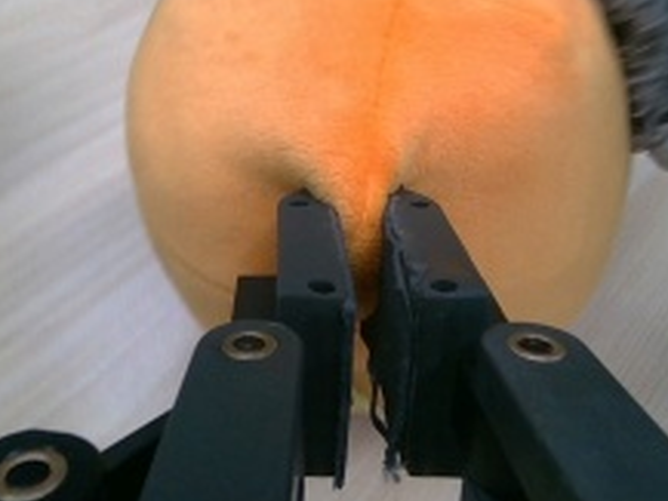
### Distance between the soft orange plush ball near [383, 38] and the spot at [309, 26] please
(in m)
0.012 m.

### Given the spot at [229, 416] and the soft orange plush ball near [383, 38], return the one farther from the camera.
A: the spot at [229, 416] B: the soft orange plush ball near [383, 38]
B

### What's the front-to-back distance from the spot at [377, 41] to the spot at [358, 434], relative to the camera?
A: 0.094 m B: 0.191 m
A

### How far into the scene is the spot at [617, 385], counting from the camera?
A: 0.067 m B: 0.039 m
A

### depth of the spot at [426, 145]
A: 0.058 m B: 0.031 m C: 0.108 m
C

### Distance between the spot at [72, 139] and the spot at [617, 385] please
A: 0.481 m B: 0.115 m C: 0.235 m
C

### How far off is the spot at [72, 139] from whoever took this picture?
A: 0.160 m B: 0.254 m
B

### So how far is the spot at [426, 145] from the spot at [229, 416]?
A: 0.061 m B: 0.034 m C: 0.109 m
A

